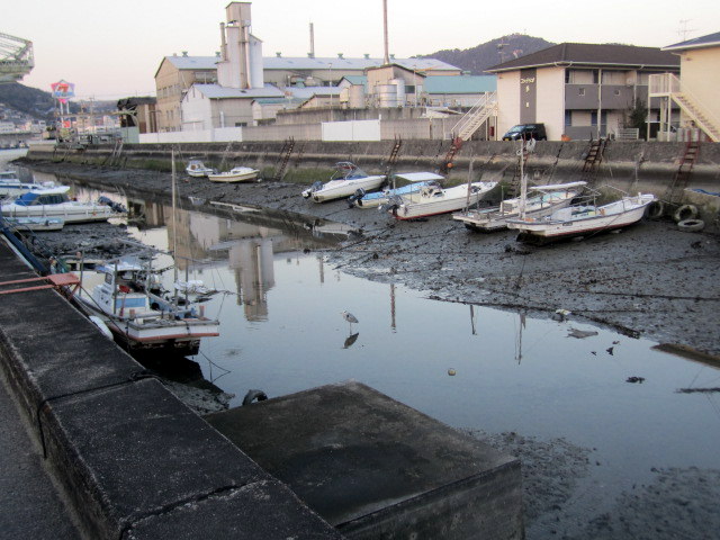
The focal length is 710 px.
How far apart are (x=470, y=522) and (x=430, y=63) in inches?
3111

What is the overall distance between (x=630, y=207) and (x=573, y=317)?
8305 millimetres

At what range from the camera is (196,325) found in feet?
46.6

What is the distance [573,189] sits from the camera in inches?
1049

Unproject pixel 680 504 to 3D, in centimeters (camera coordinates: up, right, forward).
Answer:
(-279, 380, 845)

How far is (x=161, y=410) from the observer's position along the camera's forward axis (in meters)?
4.85

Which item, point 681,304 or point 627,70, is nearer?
point 681,304

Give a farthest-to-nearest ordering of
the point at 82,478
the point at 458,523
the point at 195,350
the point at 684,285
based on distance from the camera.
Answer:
the point at 684,285, the point at 195,350, the point at 458,523, the point at 82,478

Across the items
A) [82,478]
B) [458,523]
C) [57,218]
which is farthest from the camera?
[57,218]

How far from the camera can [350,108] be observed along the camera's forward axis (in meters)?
48.5

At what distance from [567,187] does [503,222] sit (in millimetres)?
3036

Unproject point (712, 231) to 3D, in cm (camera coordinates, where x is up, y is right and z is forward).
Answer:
(119, 1079, 2173)

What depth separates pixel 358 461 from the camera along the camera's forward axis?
18.2ft

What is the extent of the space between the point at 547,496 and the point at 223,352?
830 cm

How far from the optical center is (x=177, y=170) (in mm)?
60031

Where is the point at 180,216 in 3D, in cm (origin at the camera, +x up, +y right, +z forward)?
(294, -986, 3906)

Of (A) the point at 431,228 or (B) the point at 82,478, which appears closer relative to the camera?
(B) the point at 82,478

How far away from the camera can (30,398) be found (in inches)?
207

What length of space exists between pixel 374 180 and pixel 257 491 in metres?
32.7

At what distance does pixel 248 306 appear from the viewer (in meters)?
18.8

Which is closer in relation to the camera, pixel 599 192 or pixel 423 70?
pixel 599 192

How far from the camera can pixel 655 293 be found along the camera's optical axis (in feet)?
55.9

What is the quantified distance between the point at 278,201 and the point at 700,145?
2248 cm
